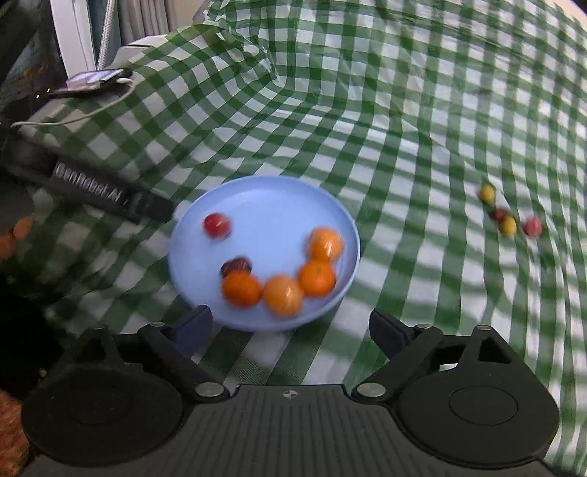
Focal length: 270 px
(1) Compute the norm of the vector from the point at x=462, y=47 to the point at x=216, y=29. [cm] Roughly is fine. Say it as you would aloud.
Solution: Forty-eight centimetres
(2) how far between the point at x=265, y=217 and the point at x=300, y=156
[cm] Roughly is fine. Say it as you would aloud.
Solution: Fourteen centimetres
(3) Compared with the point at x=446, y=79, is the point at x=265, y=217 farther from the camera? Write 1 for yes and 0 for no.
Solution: 0
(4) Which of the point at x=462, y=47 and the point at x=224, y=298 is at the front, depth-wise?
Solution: The point at x=224, y=298
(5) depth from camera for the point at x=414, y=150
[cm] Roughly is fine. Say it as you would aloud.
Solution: Forty-two centimetres
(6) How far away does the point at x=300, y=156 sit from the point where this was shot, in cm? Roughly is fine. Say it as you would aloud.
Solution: Forty-one centimetres
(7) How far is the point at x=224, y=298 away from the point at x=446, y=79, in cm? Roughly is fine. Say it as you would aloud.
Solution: Fifty-six centimetres
